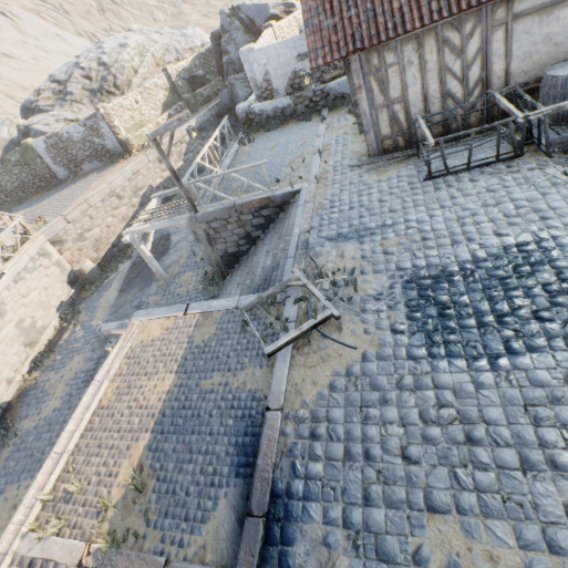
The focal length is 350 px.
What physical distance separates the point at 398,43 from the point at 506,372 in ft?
25.1

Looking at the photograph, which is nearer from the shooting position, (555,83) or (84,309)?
(555,83)

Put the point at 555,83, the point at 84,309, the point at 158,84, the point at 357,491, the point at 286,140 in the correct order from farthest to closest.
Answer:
the point at 158,84 > the point at 84,309 > the point at 286,140 > the point at 555,83 > the point at 357,491

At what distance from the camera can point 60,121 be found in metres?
24.5

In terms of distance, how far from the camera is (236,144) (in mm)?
15909

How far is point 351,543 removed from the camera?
14.0 ft

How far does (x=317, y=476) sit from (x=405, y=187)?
22.6 ft

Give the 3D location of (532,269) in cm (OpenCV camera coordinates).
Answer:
(401, -26, 603)

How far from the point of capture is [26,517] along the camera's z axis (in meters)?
5.86

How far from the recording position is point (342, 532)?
4366 mm

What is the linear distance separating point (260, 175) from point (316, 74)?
5.81 m

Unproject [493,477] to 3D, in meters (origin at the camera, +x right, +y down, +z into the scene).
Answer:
(2.34, 2.17, 4.28)

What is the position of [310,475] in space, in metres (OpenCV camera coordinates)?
(0.34, 2.55, 4.91)

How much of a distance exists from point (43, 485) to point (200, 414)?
308 cm

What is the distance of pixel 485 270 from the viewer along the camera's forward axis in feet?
20.7

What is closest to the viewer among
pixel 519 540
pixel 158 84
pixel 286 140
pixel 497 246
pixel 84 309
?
pixel 519 540

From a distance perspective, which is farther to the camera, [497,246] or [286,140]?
[286,140]

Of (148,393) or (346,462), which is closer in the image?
(346,462)

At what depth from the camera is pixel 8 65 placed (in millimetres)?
49594

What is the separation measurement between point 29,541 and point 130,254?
15665mm

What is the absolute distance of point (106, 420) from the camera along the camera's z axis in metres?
6.84

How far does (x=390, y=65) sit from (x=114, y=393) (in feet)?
32.6

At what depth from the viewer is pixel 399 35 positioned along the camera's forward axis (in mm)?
8105
